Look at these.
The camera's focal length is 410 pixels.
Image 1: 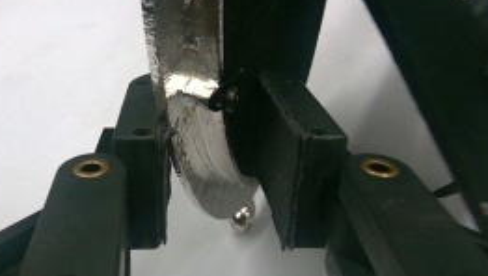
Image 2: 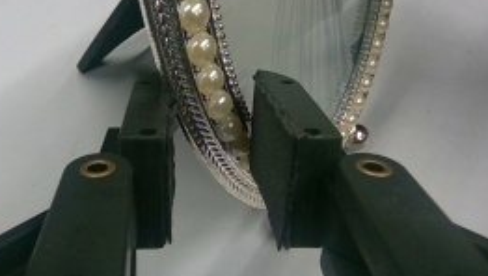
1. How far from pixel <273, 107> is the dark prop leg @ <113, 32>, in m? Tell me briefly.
My estimate is 0.119 m.
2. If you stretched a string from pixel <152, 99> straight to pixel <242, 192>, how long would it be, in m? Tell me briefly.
I get 0.041 m.
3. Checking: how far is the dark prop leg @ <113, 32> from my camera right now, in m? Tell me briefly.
Depth: 0.180 m.
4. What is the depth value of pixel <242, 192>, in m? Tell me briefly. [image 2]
The depth is 0.117 m.
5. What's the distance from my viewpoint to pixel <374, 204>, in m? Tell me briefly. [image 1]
0.072 m from the camera.
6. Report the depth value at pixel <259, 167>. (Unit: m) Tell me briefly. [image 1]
Maybe 0.104 m.
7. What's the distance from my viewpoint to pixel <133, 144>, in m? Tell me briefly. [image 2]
Close to 0.075 m.
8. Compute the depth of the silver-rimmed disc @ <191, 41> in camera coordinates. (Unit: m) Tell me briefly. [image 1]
0.083 m, roughly.
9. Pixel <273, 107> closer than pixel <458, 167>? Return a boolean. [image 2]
True
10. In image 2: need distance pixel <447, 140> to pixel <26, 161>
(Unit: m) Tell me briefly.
0.188 m or so.
